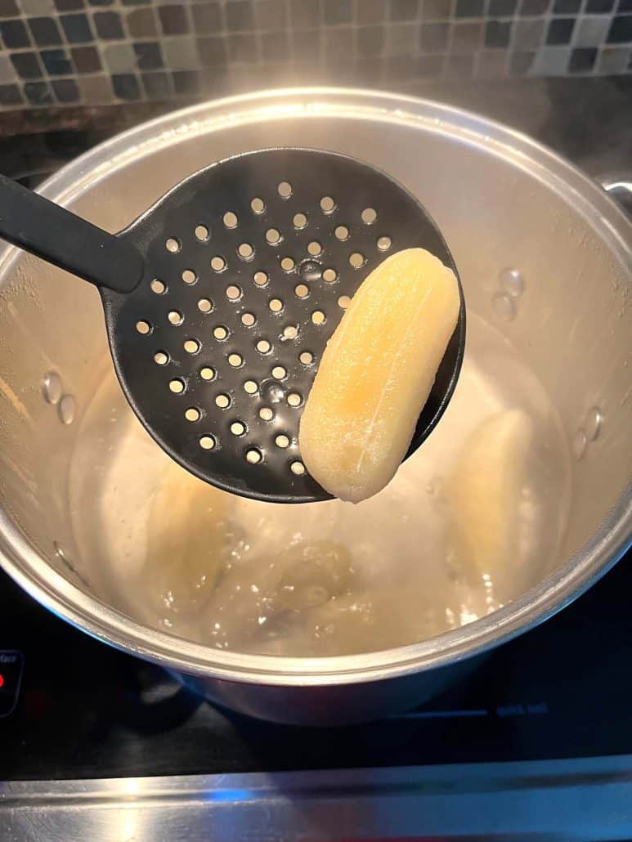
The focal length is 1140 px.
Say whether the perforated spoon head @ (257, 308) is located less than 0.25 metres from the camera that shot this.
No.
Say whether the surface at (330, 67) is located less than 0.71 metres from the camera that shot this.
Yes.
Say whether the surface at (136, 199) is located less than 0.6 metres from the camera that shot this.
Yes.
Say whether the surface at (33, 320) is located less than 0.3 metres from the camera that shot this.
No.
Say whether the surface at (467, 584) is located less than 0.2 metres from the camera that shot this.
No.
